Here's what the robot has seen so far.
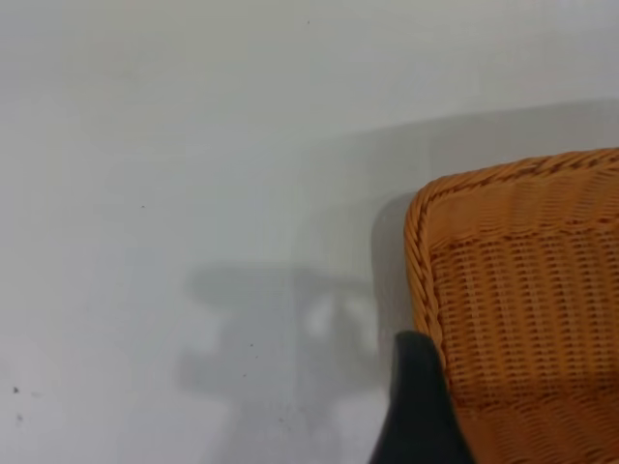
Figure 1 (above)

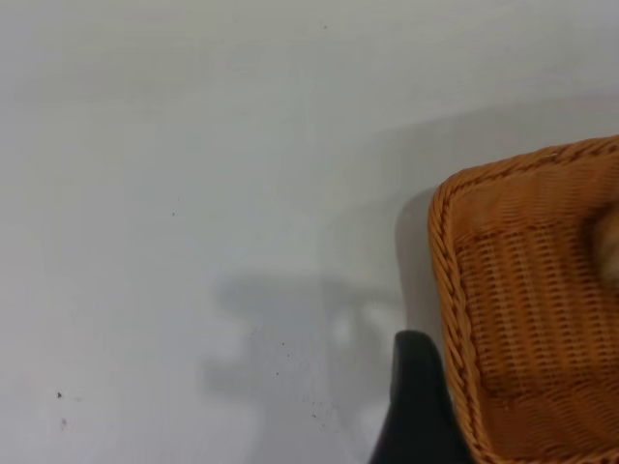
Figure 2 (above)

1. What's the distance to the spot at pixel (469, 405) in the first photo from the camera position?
Estimated at 40 centimeters.
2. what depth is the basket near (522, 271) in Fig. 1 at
I'd estimate 42 centimeters.
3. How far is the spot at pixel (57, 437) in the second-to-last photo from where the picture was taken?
The spot at pixel (57, 437) in the second-to-last photo sits about 40 centimeters away.
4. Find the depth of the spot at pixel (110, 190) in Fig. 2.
It's about 46 centimeters away.
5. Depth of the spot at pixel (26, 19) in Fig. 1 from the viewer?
That's 46 centimeters.
